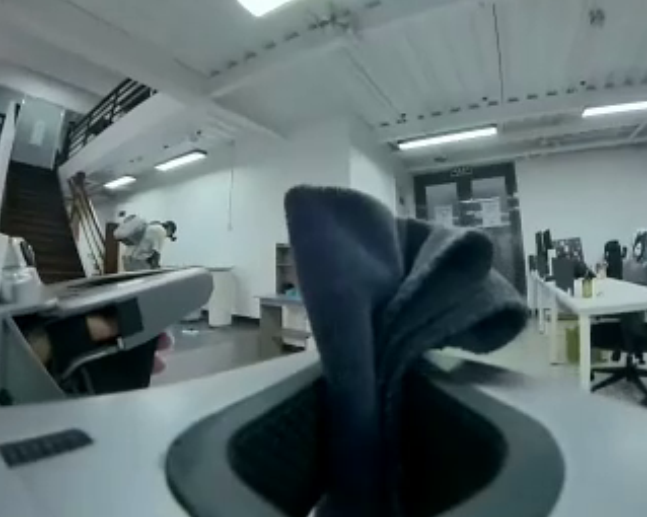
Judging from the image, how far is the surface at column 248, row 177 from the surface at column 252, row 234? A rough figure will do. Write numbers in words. Eighty-two centimetres.
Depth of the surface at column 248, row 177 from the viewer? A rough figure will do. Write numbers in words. Four hundred twenty centimetres.
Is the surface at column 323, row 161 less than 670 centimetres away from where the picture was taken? Yes.
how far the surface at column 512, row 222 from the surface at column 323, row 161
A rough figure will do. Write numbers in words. Three hundred fourteen centimetres.
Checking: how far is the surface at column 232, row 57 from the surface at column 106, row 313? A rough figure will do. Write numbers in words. Three hundred two centimetres.
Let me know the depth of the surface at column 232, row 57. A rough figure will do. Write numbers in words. Two hundred forty-one centimetres.
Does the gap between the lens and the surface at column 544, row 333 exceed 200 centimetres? Yes.
